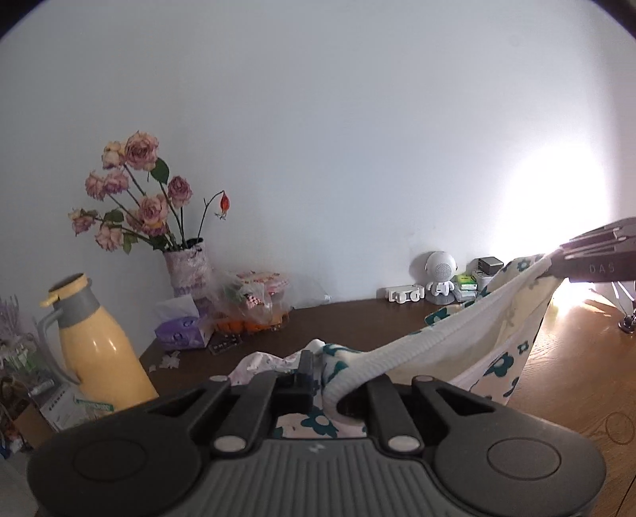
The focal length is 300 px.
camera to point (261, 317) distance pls 0.658 meters
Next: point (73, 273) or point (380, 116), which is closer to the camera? point (380, 116)
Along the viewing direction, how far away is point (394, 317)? 0.718 meters
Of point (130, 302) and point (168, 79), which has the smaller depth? point (168, 79)
